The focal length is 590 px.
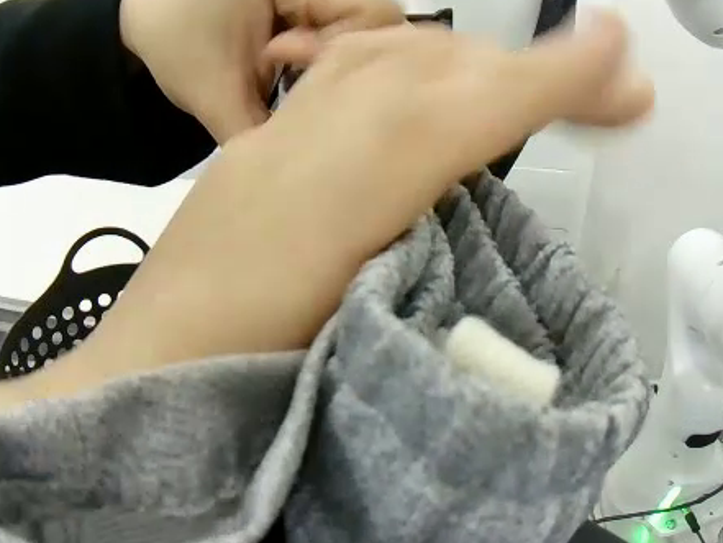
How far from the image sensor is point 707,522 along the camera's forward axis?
0.698 metres

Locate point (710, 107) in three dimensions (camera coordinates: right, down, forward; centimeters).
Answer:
(107.7, -48.9, 155.2)

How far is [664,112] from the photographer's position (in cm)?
157.9

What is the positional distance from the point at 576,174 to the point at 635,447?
1140mm

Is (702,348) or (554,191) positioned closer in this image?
(702,348)

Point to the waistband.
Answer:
[471,424]

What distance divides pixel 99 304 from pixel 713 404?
743mm

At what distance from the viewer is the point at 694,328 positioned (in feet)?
2.107

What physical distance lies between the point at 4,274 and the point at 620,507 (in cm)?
111.3

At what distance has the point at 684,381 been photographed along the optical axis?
2.150 ft

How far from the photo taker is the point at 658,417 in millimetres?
704

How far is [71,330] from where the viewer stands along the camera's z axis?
23.18 inches

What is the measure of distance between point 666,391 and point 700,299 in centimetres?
13.7

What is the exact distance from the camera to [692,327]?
0.647m

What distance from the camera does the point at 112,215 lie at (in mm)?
1216

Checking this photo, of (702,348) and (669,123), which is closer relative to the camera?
(702,348)

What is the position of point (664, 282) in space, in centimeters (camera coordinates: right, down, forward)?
(102.9, 4.6, 183.4)
